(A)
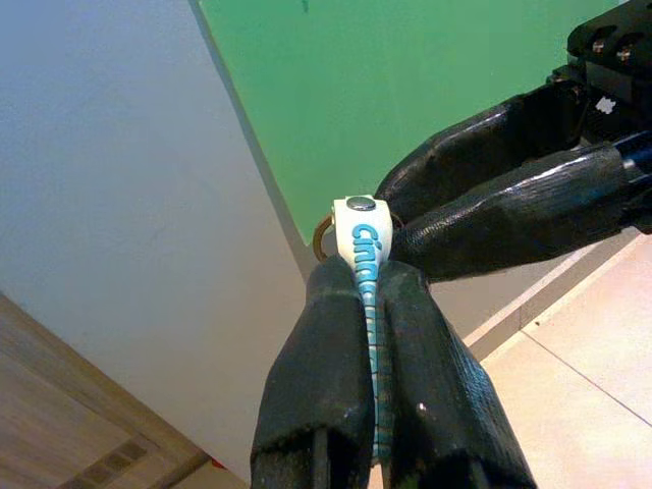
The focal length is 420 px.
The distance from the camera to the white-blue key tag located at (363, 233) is 95mm.
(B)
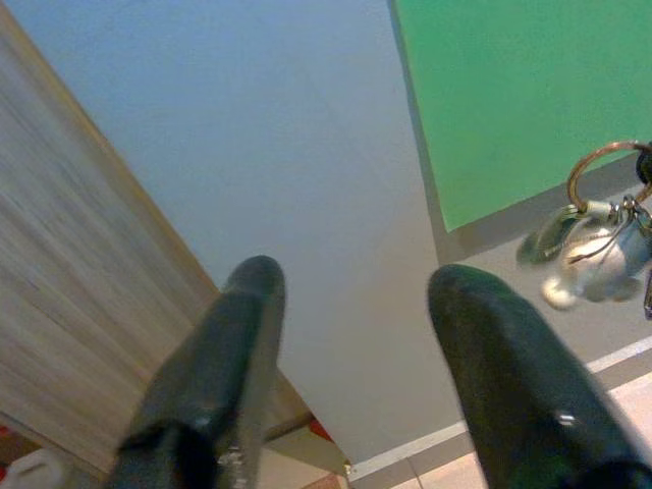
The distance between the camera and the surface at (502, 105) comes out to 428mm.
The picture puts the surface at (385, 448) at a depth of 829mm.
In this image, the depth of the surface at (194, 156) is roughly 401mm.
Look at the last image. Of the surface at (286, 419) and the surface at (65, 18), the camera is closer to the surface at (65, 18).
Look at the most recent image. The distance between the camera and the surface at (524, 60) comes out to 406mm.
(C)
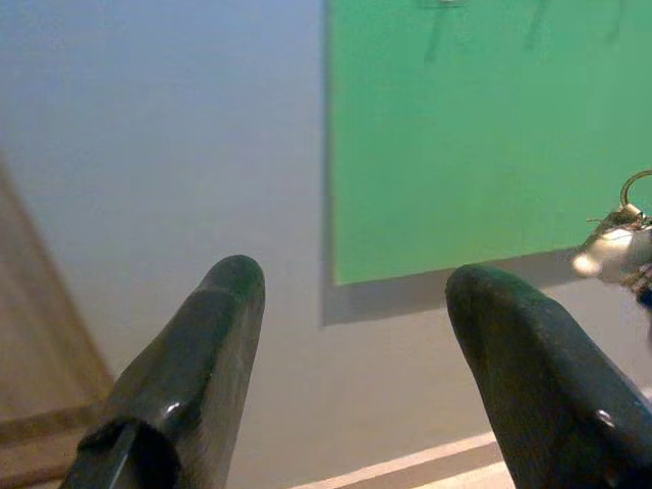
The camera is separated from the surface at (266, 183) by 393mm.
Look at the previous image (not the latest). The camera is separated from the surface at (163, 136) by 382mm.
